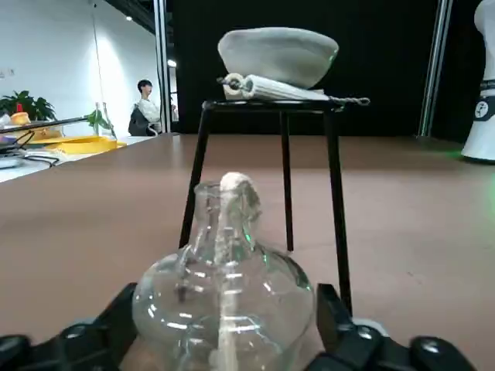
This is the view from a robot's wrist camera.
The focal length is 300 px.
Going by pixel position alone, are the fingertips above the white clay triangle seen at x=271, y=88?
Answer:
No.
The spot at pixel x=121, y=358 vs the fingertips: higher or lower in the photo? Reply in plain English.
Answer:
In the photo, the spot at pixel x=121, y=358 appears lower than the fingertips.
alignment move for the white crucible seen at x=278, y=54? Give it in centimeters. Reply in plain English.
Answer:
The move is 2.2 cm to the right and 11.6 cm up.
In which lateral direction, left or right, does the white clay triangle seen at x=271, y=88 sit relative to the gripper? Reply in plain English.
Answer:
It's right for the white clay triangle seen at x=271, y=88.
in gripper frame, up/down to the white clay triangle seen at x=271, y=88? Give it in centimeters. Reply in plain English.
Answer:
A correction of 9.9 cm up.
